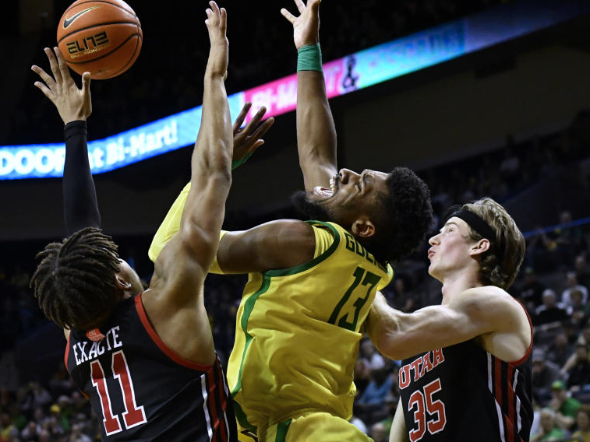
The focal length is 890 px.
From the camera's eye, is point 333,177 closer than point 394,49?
Yes

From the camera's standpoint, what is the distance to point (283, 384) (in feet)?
10.4

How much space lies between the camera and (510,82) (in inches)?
701

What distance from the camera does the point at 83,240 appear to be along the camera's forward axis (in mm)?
3007

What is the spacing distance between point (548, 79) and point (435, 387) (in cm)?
1475

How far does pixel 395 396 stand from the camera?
10407 millimetres

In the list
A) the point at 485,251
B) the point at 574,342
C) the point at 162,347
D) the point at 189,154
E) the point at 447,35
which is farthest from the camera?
the point at 189,154

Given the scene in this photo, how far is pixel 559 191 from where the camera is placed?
14.2 metres

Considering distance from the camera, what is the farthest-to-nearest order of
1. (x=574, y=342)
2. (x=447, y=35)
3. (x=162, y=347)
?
1. (x=447, y=35)
2. (x=574, y=342)
3. (x=162, y=347)

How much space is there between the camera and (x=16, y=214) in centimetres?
2184

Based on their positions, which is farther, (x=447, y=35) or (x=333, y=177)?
(x=447, y=35)

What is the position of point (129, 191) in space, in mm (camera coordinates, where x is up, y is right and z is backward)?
(751, -4139, -22122)

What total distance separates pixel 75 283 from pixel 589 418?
6406 millimetres

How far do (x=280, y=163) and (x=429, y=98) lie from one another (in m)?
4.21

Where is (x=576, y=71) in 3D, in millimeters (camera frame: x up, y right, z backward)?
(2849, 5338, -17013)

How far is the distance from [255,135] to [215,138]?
49 centimetres

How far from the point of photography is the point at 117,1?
4.49 m

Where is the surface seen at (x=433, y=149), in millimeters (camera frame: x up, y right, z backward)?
(1544, 2968, -19107)

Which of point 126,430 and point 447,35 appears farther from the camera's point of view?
point 447,35

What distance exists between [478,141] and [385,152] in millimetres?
2367

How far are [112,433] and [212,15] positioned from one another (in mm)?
1528

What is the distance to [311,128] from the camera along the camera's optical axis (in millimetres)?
4215

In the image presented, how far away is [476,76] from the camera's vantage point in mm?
18225
